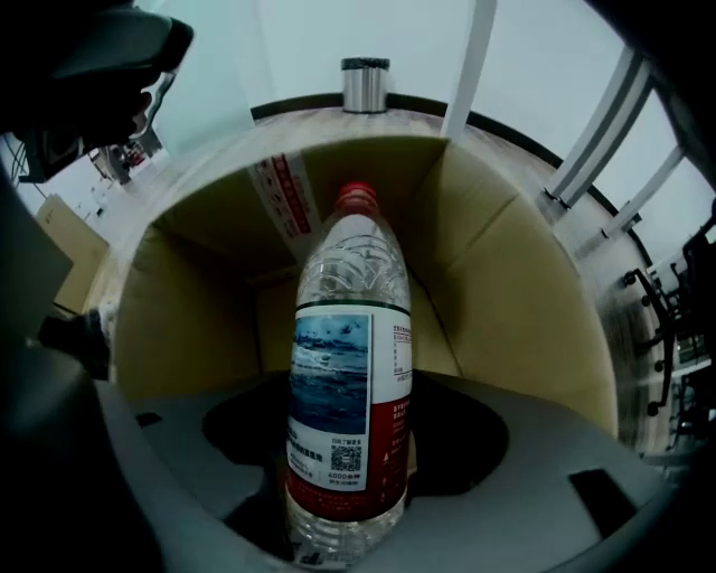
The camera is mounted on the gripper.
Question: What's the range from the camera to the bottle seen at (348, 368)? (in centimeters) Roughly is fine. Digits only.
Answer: 6

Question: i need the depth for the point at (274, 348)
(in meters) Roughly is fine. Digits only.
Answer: 0.20

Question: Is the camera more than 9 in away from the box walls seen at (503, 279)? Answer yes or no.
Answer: No.

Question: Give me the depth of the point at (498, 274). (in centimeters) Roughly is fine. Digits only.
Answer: 11

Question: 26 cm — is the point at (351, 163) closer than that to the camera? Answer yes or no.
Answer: Yes.

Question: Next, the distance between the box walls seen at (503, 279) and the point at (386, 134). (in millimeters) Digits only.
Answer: 141

